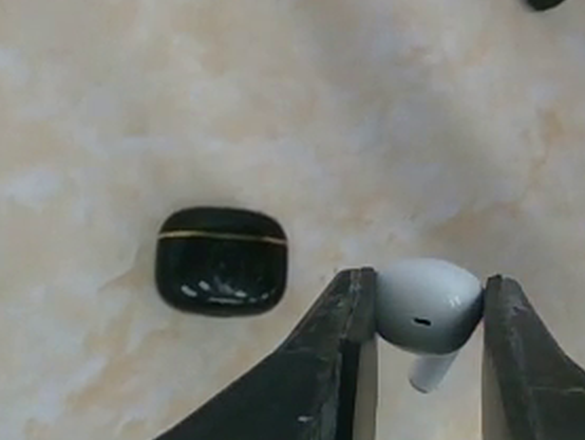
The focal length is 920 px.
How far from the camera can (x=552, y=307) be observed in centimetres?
41.8

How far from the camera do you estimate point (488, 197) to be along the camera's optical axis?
430 mm

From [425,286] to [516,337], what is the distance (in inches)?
0.97

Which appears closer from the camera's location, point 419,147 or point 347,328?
point 347,328

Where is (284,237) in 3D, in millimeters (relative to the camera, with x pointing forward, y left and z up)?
(385, 2, -7)

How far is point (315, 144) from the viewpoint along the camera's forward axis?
16.58 inches

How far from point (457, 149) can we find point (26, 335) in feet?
0.679

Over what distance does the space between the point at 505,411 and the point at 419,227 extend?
1.042ft

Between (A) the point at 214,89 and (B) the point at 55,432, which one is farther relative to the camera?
(A) the point at 214,89

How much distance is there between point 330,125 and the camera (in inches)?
16.77

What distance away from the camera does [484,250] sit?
421 mm

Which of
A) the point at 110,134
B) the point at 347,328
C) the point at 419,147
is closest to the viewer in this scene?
the point at 347,328

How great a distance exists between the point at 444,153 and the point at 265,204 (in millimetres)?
92

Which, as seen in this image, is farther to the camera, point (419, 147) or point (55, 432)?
point (419, 147)

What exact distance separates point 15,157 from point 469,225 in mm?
200

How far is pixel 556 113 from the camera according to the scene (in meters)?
0.453

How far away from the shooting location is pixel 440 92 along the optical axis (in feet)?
1.452

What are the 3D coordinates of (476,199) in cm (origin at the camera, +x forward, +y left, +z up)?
(42.8, -8.8, 1.0)

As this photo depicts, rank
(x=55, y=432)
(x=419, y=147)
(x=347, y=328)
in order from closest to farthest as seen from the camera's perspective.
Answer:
(x=347, y=328)
(x=55, y=432)
(x=419, y=147)

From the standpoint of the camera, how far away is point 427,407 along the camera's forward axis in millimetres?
393

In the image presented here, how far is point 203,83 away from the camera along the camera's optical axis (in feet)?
1.381

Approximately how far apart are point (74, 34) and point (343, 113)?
0.124 metres

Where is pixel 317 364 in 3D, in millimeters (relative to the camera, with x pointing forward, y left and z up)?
(105, -3, -16)
